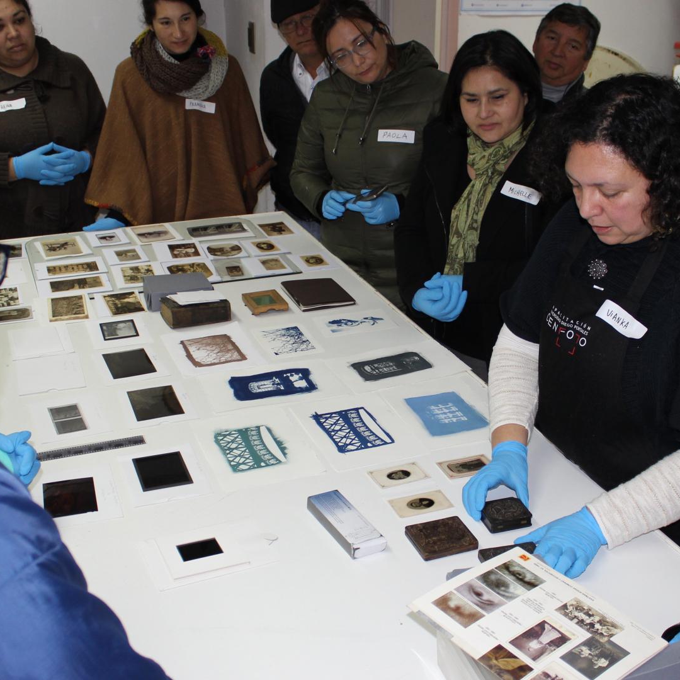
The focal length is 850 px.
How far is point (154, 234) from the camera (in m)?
3.611
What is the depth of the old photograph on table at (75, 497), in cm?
187.4
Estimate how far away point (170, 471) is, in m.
1.958
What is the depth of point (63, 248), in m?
3.424
